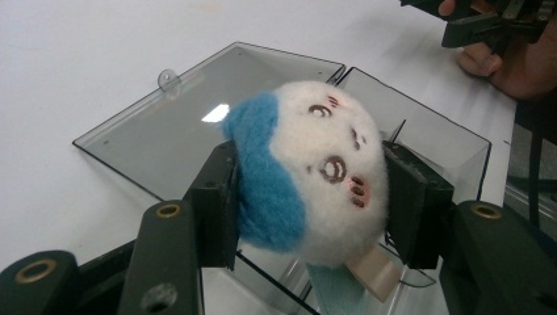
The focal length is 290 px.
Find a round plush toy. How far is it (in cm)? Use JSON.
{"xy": [308, 176], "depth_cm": 8.1}
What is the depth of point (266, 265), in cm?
17.6
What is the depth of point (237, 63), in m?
0.288
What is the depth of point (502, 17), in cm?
23.9
